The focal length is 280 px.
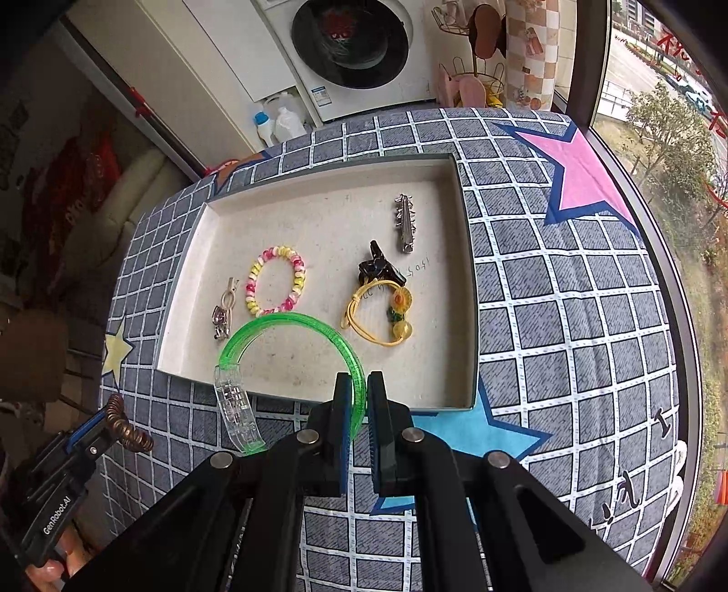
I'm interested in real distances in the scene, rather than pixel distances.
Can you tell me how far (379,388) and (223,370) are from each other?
0.257 feet

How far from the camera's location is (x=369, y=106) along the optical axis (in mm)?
1084

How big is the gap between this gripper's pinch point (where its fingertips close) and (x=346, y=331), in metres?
0.089

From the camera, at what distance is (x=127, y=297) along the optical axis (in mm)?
347

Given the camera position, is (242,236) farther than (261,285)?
Yes

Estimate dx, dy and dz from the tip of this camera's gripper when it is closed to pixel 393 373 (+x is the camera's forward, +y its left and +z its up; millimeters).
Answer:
(67, -25, -8)

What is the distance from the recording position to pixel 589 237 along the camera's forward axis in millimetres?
183

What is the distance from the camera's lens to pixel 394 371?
0.643ft

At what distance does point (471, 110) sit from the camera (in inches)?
10.38

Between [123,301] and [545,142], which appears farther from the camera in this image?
[123,301]

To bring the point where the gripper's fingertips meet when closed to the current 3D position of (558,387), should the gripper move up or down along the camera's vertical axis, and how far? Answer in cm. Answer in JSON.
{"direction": "down", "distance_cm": 1.9}

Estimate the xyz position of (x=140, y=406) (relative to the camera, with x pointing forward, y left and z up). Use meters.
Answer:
(0.265, 0.277, -0.123)

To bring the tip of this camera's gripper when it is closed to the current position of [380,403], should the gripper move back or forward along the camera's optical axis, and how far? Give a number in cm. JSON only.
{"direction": "back", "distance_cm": 3.7}

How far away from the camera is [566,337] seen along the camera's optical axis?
165mm

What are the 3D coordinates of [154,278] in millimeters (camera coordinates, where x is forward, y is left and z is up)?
(332, 296, 48)

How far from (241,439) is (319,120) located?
4.860 feet

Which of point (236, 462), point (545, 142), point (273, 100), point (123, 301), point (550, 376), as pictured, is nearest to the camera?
point (236, 462)

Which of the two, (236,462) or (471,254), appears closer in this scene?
(236,462)

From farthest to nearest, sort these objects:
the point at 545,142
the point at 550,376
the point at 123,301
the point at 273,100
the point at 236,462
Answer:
1. the point at 273,100
2. the point at 123,301
3. the point at 545,142
4. the point at 550,376
5. the point at 236,462

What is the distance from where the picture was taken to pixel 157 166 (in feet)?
2.933

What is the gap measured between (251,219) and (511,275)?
0.272 meters

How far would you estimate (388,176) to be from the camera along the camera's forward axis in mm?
245

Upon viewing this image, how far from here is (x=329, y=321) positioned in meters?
0.222

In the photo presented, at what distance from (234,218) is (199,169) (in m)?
0.985

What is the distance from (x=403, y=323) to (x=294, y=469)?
14.5 centimetres

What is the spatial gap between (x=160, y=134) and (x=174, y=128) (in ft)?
0.419

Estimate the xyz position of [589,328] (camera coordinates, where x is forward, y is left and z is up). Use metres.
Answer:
(0.162, -0.182, -0.013)
